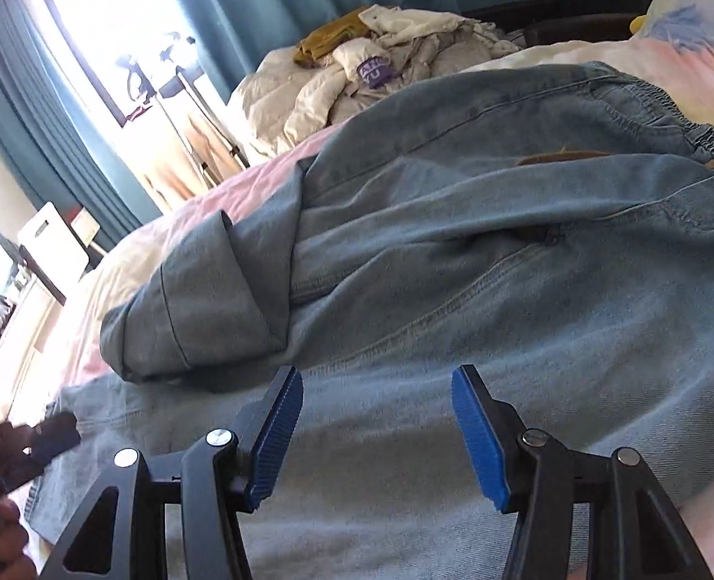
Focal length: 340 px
1. depth of the folded leg at (201, 299) relative to the jeans at (560, 299), how much more
Answer in m.
0.068 metres
2. Is pixel (453, 415) nearer to the camera than the brown drawstring at (565, 156), or the other way round?
pixel (453, 415)
3. Is pixel (380, 71) out past 1 metre from the camera? Return a boolean.
false
4. Please estimate how far the brown drawstring at (565, 156) lies from the jeans at (560, 299). Answer in m.
0.139 metres
5. Is pixel (165, 381) more distant from the camera than 0.2 metres? Return a boolean.
true
6. Estimate depth: pixel (609, 130). Answer in m.
0.225 metres
7. So which is further, pixel (171, 435) or pixel (459, 97)?
pixel (459, 97)
8. What is the depth value of pixel (555, 81)? Answer in m.
0.262 metres
